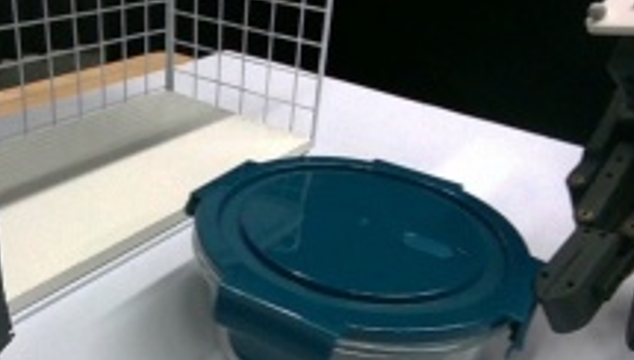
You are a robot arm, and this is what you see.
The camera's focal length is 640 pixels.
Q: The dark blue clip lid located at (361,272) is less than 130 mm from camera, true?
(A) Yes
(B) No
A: (B)
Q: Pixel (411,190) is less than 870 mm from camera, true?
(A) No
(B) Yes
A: (B)
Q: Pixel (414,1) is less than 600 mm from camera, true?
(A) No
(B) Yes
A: (A)
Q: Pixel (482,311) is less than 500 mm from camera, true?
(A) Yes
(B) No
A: (A)
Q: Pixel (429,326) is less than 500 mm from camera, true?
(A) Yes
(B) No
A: (A)
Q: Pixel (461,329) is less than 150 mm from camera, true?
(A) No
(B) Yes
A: (A)
